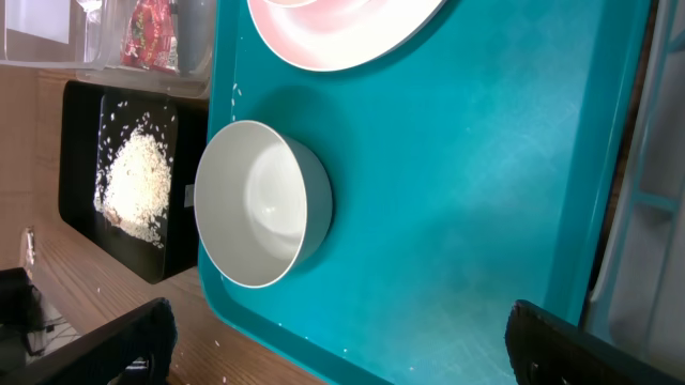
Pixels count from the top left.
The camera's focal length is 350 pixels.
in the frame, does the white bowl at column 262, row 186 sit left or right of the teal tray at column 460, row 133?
left
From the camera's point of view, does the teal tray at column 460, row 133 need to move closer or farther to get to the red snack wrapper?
farther
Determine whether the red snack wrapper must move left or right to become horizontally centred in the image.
right
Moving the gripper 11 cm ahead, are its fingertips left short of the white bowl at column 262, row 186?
yes
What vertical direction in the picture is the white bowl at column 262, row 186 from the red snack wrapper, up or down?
down
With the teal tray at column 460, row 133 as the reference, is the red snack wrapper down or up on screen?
up
